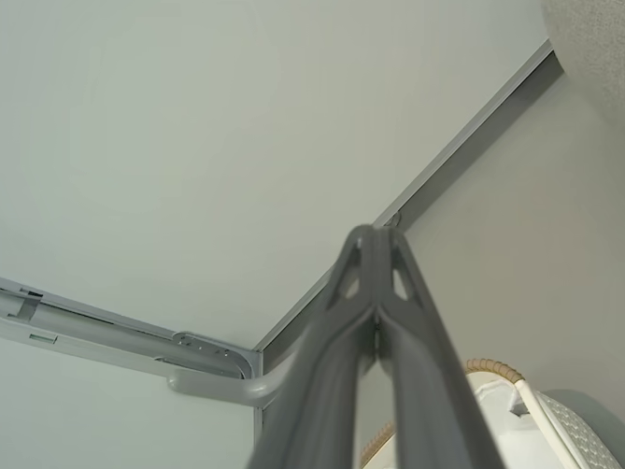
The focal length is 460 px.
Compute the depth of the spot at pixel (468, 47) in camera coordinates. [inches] Maybe 23.0 in.
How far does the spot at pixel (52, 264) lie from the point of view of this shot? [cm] 77.4 cm from the camera.
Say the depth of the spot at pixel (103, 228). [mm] 736 mm from the camera.
